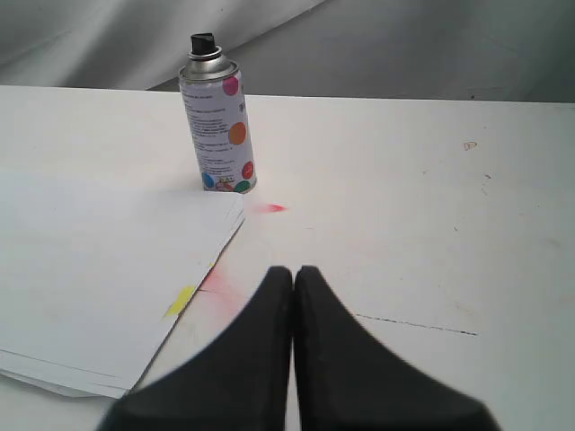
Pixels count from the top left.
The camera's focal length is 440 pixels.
How big is the spray can @ (217, 126) along its longest side? -> 0.158 m
